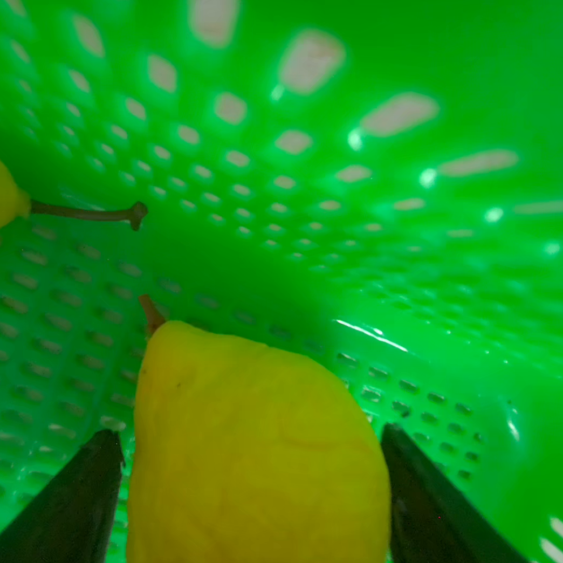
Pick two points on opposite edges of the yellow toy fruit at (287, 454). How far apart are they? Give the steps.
Physical span ≈ 5.3 cm
Opposite edges: (135, 451), (383, 457)
Span in the image = √((383 - 135)² + (457 - 451)²) = 248 px
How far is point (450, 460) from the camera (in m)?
0.124
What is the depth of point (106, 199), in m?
0.093
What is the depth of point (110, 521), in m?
0.090
